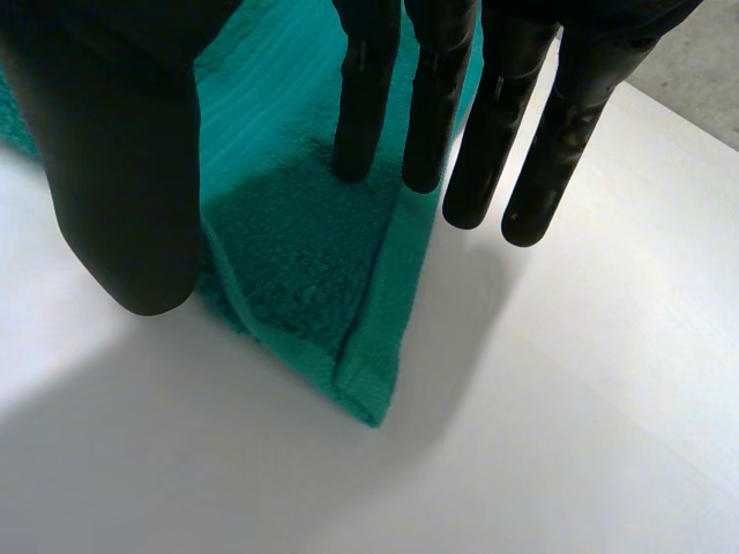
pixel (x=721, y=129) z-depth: 52.5 centimetres
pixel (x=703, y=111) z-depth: 52.6 centimetres
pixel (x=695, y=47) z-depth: 50.3 centimetres
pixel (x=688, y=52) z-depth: 50.8 centimetres
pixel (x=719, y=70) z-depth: 50.2 centimetres
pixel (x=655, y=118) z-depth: 47.9 centimetres
